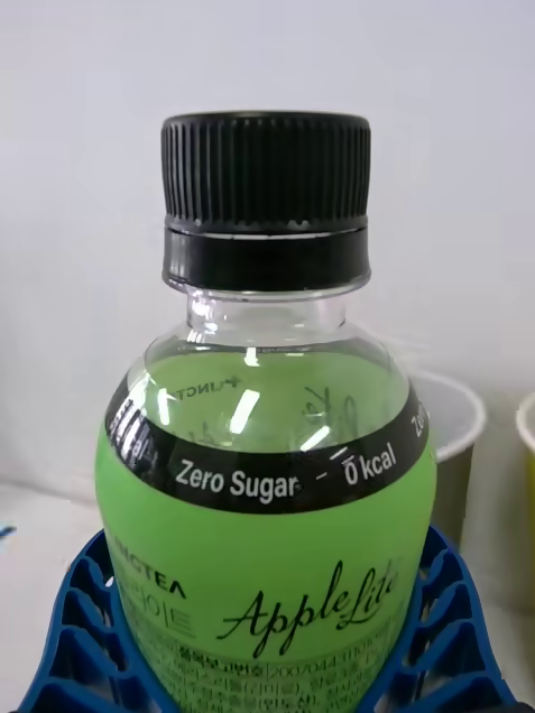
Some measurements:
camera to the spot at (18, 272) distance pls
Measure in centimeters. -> About 54.3 centimeters.
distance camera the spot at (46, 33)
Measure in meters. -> It's roughly 0.410 meters from the lens.
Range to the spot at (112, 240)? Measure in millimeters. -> Roughly 458 millimeters from the viewpoint.
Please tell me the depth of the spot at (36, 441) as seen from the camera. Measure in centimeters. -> Around 65.5 centimeters.
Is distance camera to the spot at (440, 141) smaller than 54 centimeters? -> yes
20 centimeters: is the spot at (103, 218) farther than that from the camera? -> yes
